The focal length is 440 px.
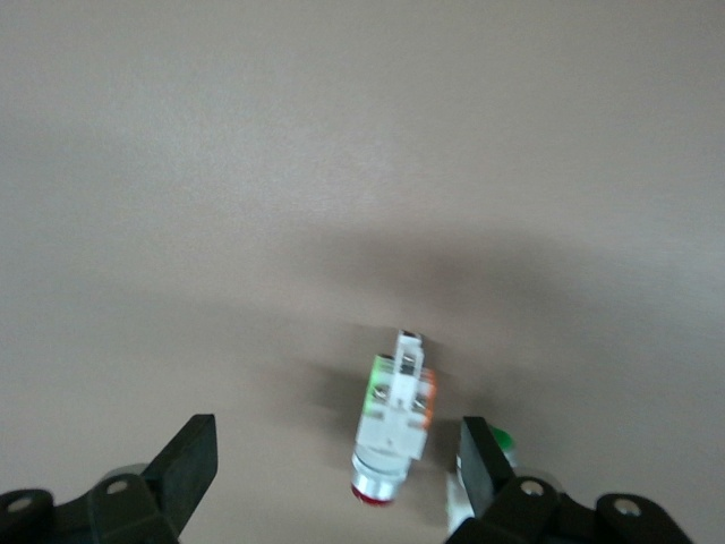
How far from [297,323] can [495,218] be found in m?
0.116

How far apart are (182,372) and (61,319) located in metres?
0.074

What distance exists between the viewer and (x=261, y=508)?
249mm

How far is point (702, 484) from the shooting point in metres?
0.230

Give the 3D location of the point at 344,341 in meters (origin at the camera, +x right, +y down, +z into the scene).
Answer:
(-0.011, 0.034, 0.234)

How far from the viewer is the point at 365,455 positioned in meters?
0.207

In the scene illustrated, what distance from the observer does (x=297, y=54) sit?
0.709ft

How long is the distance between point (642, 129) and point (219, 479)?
0.950 feet

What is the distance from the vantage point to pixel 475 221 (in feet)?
0.726

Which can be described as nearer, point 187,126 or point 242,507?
point 187,126

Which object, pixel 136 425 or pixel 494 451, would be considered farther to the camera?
pixel 136 425

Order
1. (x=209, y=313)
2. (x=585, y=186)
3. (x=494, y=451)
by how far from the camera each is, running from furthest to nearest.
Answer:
(x=209, y=313) → (x=585, y=186) → (x=494, y=451)

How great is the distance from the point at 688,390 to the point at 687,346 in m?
0.024

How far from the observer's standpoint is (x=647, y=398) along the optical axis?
22.7cm

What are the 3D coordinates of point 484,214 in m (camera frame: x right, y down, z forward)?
(0.059, -0.031, 0.221)

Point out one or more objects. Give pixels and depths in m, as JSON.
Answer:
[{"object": "red button", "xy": [394, 426], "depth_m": 0.201}]

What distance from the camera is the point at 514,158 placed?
0.709 ft

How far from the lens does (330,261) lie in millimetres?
229
